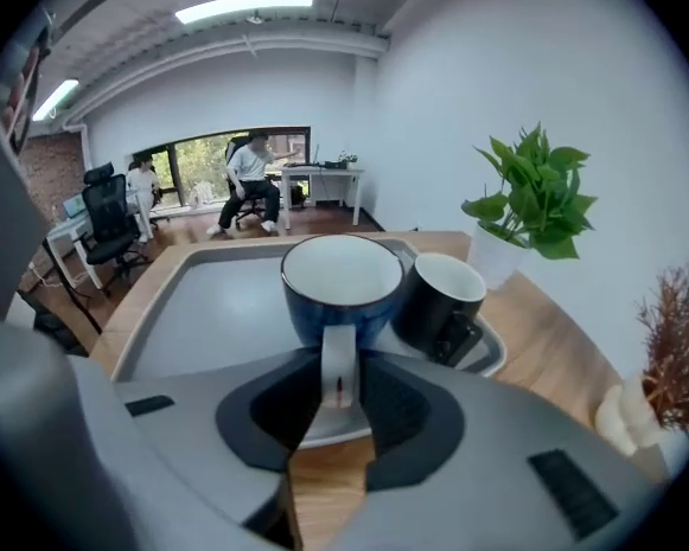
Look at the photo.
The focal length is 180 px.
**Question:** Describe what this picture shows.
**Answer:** A gripper holds a mug by its handle over a tray on a wooden table, with another mug and plants nearby and two people sitting at desks in the background of an office.

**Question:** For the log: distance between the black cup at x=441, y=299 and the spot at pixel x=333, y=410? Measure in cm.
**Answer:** 12.7cm

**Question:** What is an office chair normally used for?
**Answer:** It is used for sitting on, usually while working at a desk.

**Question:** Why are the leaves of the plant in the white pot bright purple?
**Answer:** They aren't purple; the leaves are green.

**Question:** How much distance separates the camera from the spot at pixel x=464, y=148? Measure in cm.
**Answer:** 88.0cm

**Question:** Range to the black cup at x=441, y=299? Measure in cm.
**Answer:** 13.5cm

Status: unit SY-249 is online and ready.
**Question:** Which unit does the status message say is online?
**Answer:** The unit is SY-249.

